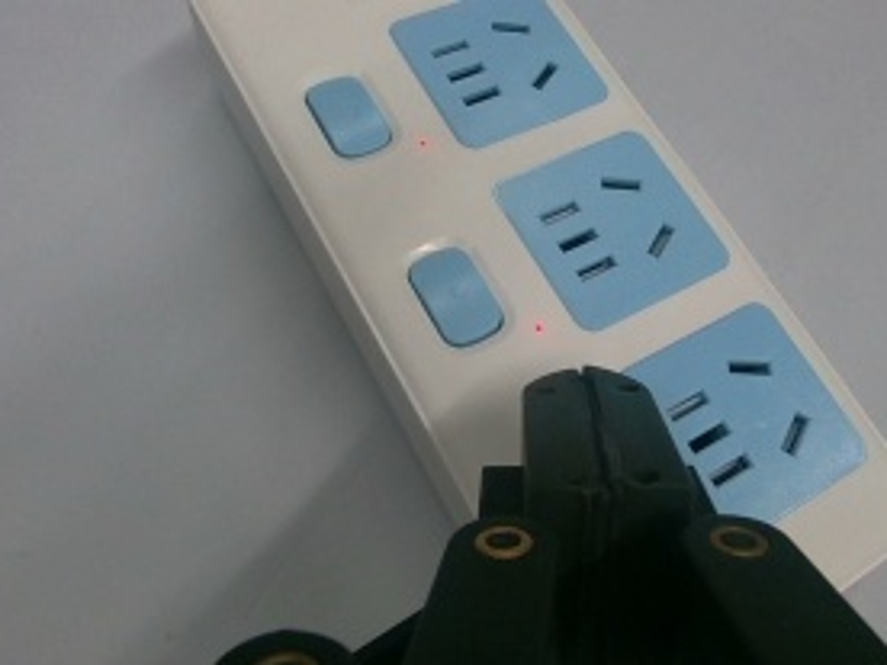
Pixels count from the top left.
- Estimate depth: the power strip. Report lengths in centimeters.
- Roughly 12.5 centimeters
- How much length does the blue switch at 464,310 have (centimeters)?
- Roughly 1.7 centimeters
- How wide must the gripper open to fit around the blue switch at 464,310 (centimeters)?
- Roughly 1.1 centimeters
